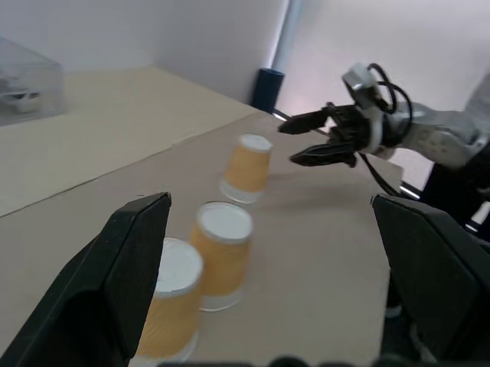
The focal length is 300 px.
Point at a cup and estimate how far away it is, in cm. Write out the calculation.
Location: (243, 180)
Edges: (230, 160), (267, 176)
Size in pixels = sqrt((267 - 230)^2 + (176 - 160)^2) = 40 px
Actual size: about 5.9 cm
Distance from the camera = focal length * actual size / size in pixels = 300 * 5.9 / 40 = 44.2 cm
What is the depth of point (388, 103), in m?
0.385
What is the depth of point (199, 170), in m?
0.489
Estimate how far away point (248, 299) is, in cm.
30.8
